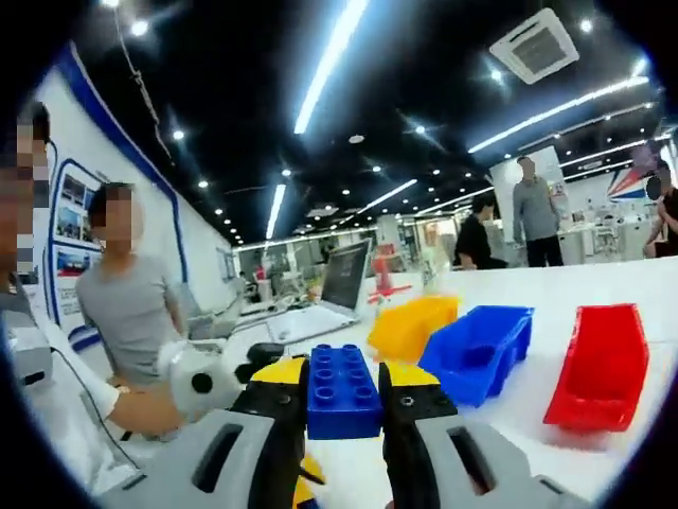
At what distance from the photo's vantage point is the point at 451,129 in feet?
9.596

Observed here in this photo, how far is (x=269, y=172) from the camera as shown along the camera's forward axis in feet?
11.952

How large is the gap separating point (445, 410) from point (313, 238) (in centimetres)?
573.3

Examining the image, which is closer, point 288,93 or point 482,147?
point 288,93

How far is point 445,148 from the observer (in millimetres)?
3551

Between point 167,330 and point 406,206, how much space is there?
5.463 metres

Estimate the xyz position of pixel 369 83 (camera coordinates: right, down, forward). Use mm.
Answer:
(287, -1919, 1929)

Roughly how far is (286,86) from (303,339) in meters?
2.408

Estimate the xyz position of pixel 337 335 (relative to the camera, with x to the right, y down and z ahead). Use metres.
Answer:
(-0.016, 0.212, 0.572)

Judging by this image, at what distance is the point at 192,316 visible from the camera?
1.740m

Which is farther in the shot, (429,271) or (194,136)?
(194,136)

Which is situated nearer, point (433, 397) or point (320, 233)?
point (433, 397)

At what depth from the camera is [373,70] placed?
1725 millimetres

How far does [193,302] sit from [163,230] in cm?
132.6

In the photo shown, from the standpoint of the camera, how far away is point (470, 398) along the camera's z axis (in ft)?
0.609

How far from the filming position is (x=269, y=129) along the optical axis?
2496 mm

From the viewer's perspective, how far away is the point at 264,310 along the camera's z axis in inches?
43.39
